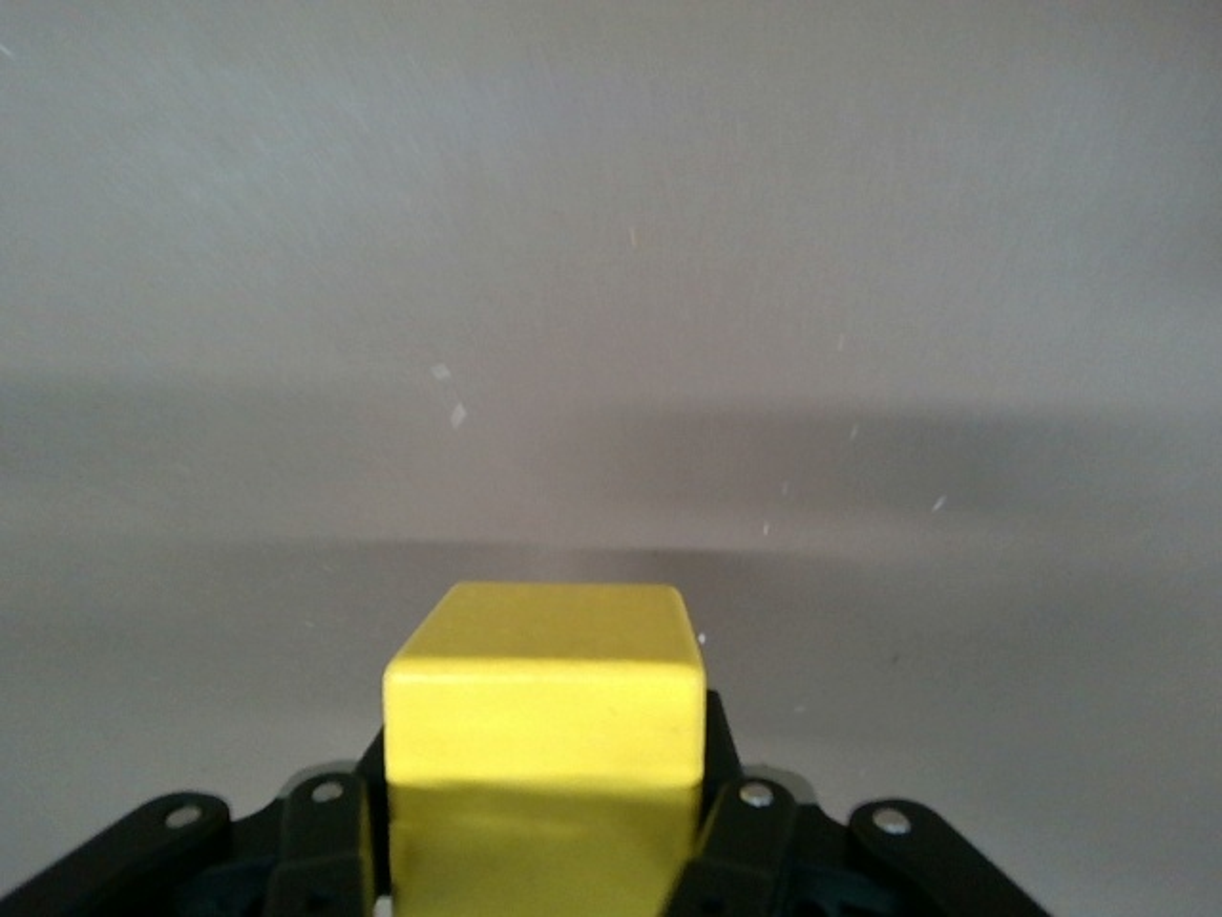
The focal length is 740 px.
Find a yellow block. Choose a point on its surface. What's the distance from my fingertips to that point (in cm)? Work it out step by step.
Where the fingertips would meet: at (567, 730), depth ≈ 16.4 cm
Yellow block: at (545, 705), depth ≈ 11.5 cm
Forward = object depth - fingertip depth = 11.5 - 16.4 = -4.9 cm
Right of the fingertips ≈ 0.0 cm
Down from the fingertips ≈ -2.2 cm
Total distance = √(forward² + right² + down²) = √((-4.9)² + 0.0² + (-2.2)²) = 5.4 cm
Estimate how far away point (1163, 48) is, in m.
0.196
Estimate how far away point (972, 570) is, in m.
0.230
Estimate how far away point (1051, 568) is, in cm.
23.0
